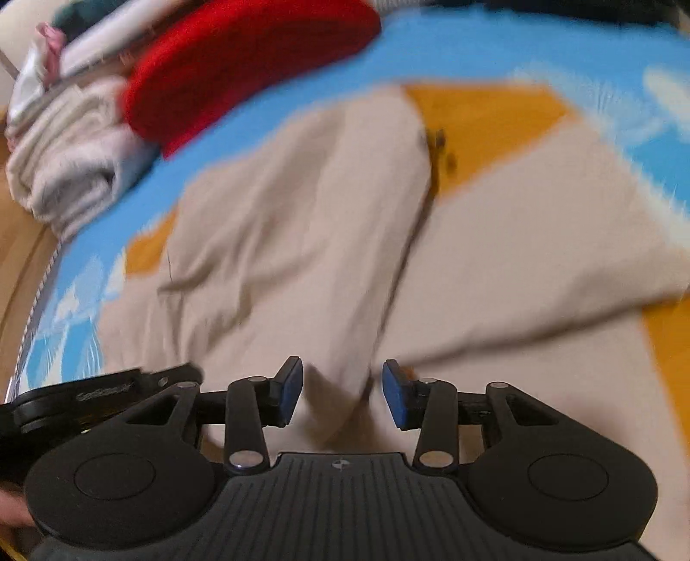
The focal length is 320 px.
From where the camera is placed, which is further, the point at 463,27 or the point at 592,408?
the point at 463,27

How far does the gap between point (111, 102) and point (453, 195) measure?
2.513 feet

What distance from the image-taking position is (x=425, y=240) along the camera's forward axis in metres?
0.22

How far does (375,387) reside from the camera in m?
0.17

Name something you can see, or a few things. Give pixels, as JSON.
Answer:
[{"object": "wooden floor", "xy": [17, 241]}]

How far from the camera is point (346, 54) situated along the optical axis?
49.6 cm

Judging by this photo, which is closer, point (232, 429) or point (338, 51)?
point (232, 429)

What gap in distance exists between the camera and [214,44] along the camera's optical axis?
42.4 centimetres

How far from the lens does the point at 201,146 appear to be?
1.842ft

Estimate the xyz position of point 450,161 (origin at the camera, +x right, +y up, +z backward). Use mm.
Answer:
(90, 108, -246)

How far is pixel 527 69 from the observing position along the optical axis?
1.031 feet

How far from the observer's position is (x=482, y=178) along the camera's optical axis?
231mm

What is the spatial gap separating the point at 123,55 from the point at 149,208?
0.41 m

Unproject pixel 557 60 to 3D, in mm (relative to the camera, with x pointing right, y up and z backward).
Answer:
(321, 343, -306)

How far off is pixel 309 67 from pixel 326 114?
1.154 feet

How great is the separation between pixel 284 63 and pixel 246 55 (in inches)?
3.02

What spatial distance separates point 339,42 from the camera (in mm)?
472
